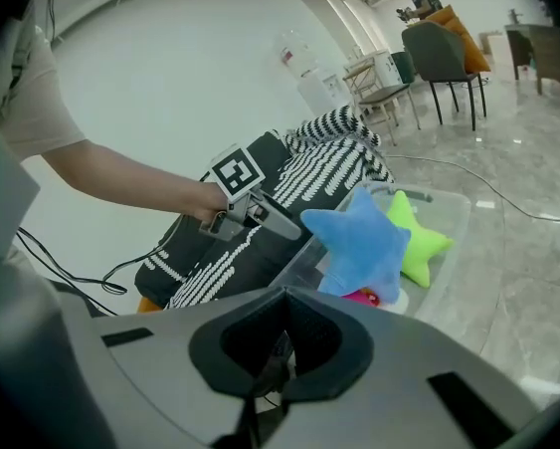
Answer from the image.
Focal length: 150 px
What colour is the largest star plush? Blue
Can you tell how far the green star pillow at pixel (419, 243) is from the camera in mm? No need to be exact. It's 401 mm away.
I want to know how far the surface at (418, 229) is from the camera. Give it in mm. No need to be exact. Depth: 411 mm.
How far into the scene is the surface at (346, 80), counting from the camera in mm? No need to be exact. Around 979 mm.
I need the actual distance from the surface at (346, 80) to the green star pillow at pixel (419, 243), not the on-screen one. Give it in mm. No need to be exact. Approximately 1511 mm.
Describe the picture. A person's arm holds a gripper with a black-and-white marker near a clear plastic bin of plush toys, beside a black-and-white patterned blanket in a room with chairs and a shiny tiled floor.
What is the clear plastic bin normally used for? Storing things
